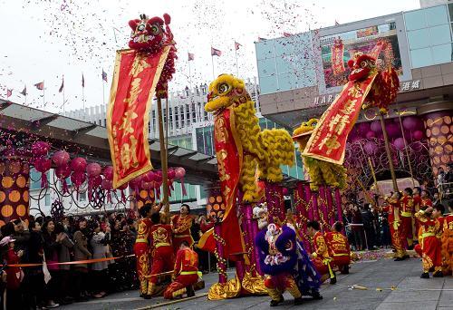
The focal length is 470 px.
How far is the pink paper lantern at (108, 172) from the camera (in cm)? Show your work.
Endpoints: (108, 165), (108, 180)
True size ≈ 40.6 cm
Size in the image = 180 − 165 = 15 px
Distance = focal length × true size ÷ size in the image = 470 × 40.6 ÷ 15 = 1272.1 cm
